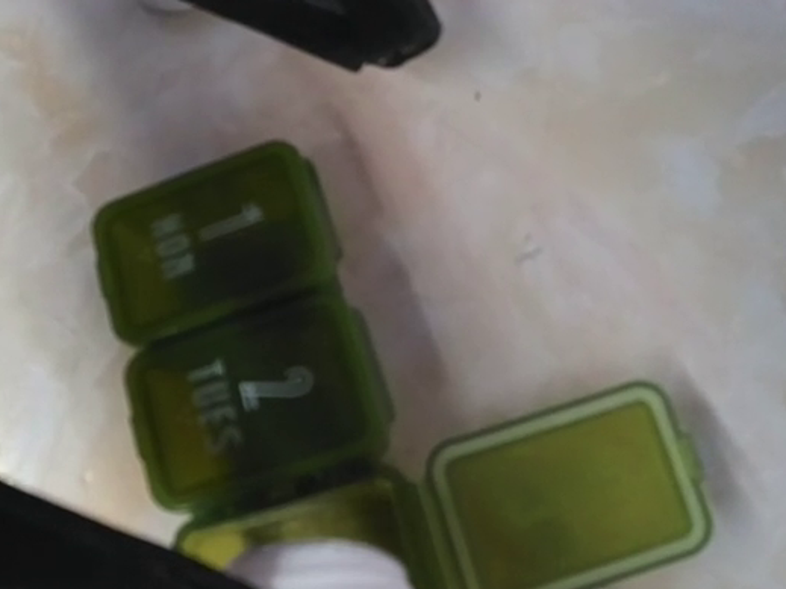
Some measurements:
What would the dark green container strip near [227, 238] measure tip to tip (inches)?

1.6 inches.

What distance is the dark green container strip near [227, 238] from the camera at (inches)?

5.1 inches.

